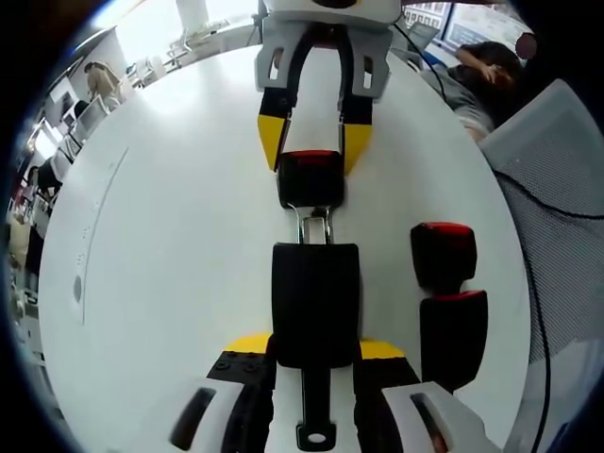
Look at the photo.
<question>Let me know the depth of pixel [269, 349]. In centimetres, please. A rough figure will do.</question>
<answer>9cm</answer>
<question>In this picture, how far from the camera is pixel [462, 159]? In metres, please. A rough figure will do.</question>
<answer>0.18m</answer>
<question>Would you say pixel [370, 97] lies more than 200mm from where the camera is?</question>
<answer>No</answer>
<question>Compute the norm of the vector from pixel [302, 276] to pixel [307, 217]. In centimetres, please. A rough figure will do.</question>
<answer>6cm</answer>
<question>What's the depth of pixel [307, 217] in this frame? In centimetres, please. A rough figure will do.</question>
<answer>15cm</answer>
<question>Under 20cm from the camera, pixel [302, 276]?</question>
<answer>Yes</answer>
